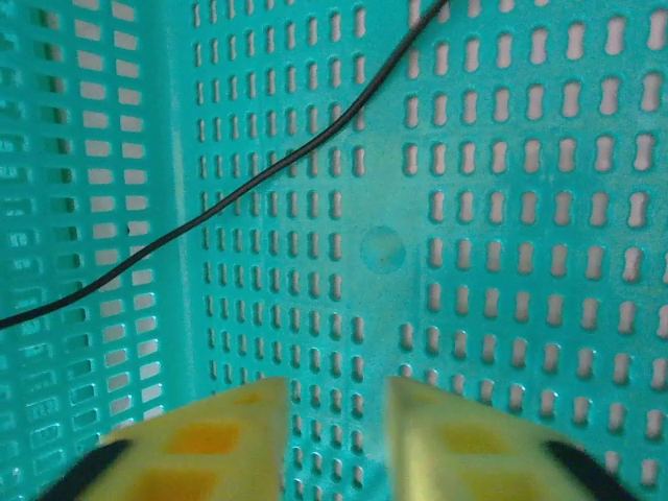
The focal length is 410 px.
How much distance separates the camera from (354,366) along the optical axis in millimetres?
154

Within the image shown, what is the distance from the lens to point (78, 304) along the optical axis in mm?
156

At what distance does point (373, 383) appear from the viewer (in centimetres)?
15.1

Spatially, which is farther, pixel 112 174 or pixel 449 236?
pixel 112 174

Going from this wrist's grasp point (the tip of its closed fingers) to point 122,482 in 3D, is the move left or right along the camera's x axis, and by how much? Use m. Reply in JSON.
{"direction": "left", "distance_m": 0.030}

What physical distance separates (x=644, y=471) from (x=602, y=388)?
0.026 meters

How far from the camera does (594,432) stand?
0.396 ft

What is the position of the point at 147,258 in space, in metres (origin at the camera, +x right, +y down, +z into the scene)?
(-0.079, 0.003, 0.176)

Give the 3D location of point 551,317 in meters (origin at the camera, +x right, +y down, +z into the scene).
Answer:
(0.065, 0.020, 0.121)

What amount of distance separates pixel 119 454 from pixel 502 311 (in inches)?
4.27

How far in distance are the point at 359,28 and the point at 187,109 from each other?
8.0 centimetres

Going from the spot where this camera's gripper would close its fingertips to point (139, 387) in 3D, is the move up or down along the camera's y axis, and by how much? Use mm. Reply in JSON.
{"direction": "down", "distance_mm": 26}

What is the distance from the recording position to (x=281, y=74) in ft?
0.492

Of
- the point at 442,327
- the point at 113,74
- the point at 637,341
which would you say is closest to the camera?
the point at 637,341

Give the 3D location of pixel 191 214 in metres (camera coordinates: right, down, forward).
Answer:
(-0.061, -0.016, 0.179)

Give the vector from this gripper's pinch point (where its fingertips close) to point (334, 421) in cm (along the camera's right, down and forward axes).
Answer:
(0.0, 3.4, 6.7)

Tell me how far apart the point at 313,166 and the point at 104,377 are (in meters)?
0.120

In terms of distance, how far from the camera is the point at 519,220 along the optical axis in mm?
122

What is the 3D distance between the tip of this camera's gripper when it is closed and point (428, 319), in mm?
55

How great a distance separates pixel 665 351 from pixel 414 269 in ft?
0.234

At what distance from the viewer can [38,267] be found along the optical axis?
14.4 cm

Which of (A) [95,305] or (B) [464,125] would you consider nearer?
(B) [464,125]

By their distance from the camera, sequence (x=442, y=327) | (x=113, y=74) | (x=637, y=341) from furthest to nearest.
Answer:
(x=113, y=74), (x=442, y=327), (x=637, y=341)

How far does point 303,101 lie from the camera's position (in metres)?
0.147

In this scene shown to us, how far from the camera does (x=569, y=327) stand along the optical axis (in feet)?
0.392

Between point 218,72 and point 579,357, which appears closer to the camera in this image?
point 579,357

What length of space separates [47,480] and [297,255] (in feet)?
0.414
